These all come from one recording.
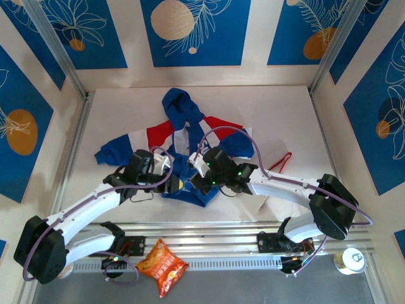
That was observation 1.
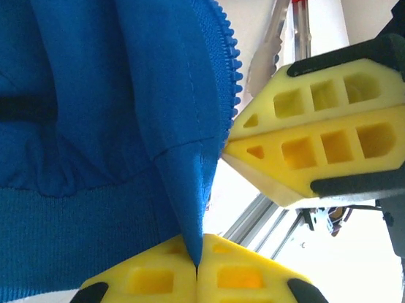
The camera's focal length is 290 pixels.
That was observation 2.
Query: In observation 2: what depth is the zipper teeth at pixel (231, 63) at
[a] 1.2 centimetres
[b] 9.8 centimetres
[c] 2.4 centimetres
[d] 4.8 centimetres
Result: [b] 9.8 centimetres
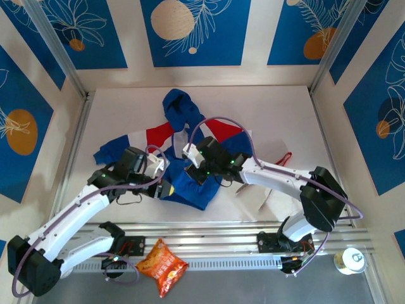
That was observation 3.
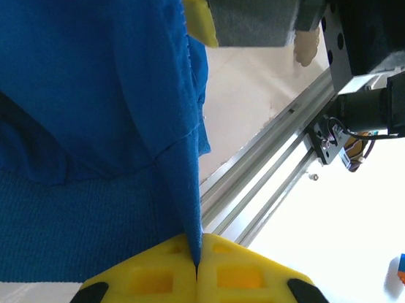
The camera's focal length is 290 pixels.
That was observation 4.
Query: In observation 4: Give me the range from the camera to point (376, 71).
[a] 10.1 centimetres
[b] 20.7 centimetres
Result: [a] 10.1 centimetres
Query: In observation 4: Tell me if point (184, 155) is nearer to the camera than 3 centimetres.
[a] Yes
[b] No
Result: [b] No
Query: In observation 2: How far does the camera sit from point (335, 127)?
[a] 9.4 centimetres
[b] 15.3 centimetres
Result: [a] 9.4 centimetres
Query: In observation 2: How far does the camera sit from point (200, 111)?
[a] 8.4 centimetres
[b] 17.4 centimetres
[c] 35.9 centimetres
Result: [a] 8.4 centimetres
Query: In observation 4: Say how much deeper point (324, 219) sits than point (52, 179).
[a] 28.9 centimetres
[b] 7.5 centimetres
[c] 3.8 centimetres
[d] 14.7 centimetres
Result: [a] 28.9 centimetres
